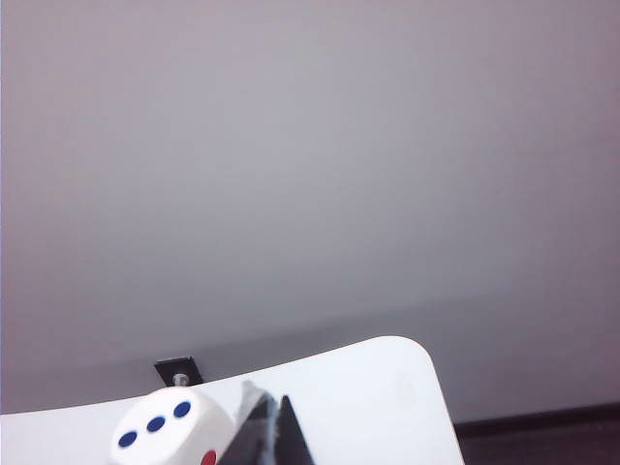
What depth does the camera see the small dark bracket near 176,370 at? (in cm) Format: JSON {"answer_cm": 99.4}
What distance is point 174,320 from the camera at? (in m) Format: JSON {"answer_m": 0.921}
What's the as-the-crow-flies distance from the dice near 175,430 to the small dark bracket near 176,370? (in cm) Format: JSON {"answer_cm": 67.0}
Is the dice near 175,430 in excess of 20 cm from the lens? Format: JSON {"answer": true}
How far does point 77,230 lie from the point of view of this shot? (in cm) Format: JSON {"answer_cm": 81.0}
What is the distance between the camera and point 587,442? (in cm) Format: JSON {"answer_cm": 111.7}
